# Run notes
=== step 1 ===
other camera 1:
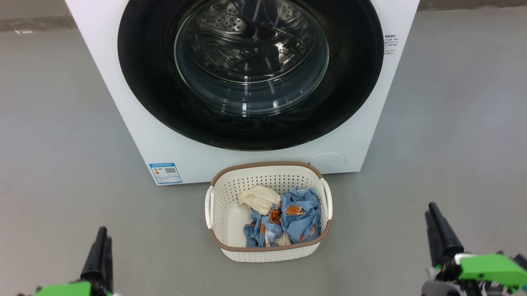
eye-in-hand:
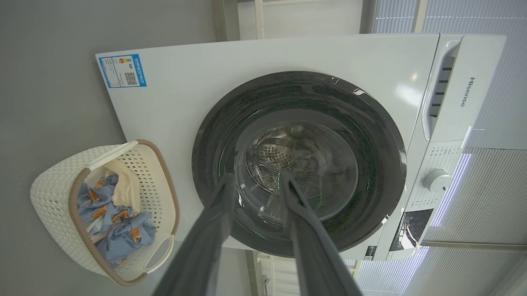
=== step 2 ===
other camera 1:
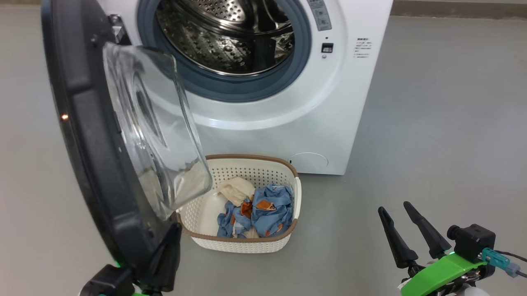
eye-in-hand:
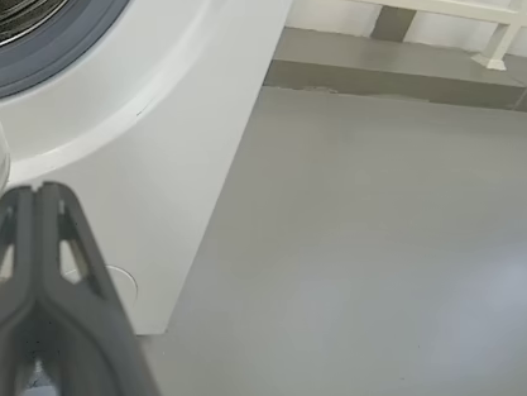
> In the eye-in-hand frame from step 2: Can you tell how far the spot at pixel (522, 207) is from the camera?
approximately 129.1 centimetres
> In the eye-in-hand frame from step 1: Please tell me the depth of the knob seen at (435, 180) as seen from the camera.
approximately 36.3 centimetres
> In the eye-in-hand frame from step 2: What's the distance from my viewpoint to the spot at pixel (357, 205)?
approximately 110.7 centimetres
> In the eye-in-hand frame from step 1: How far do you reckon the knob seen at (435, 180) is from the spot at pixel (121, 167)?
approximately 61.2 centimetres
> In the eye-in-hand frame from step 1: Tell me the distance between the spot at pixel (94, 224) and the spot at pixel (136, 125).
approximately 19.8 centimetres
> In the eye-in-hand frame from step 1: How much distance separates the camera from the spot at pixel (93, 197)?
approximately 37.3 centimetres
